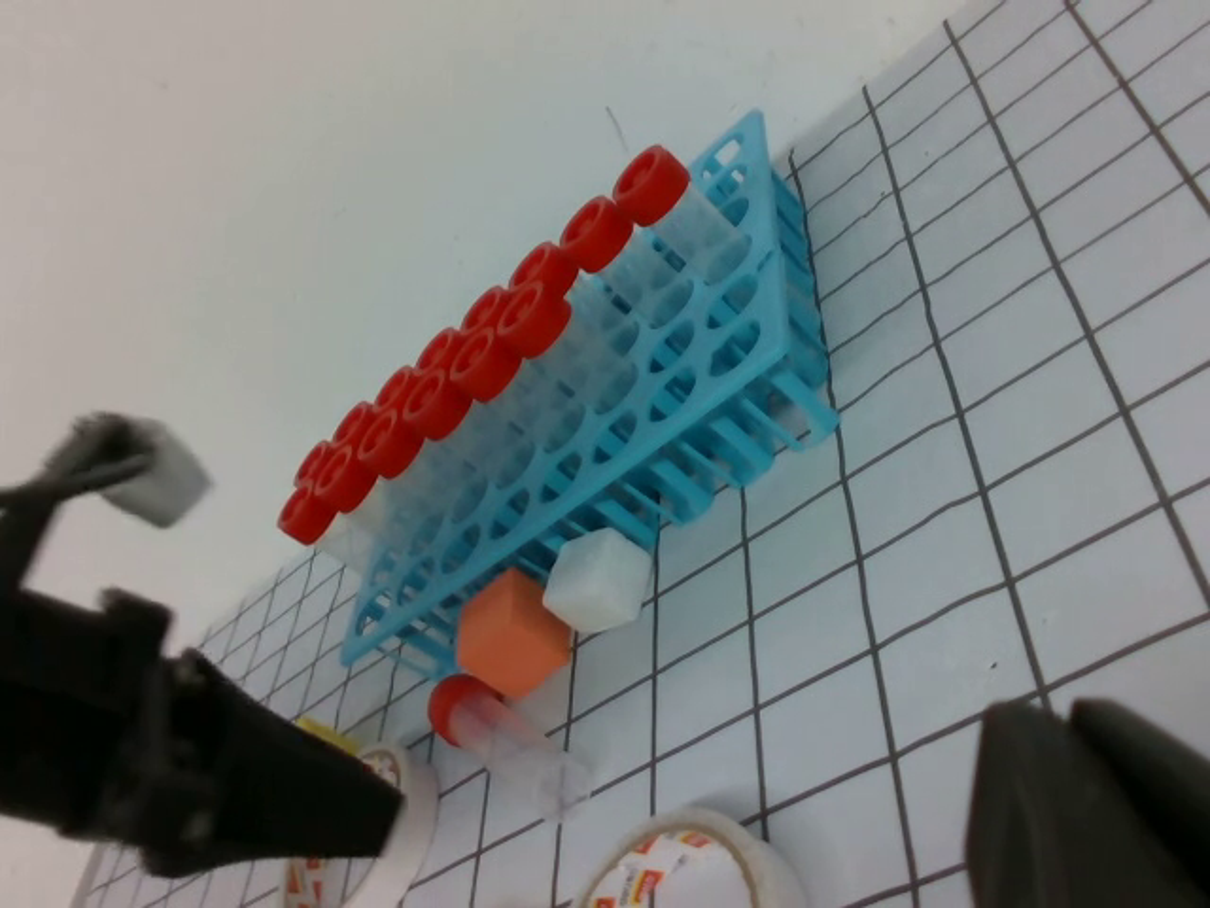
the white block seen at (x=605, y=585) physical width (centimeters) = 4
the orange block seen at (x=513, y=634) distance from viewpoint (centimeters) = 44
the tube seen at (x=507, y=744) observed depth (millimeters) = 419
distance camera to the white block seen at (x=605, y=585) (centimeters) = 43
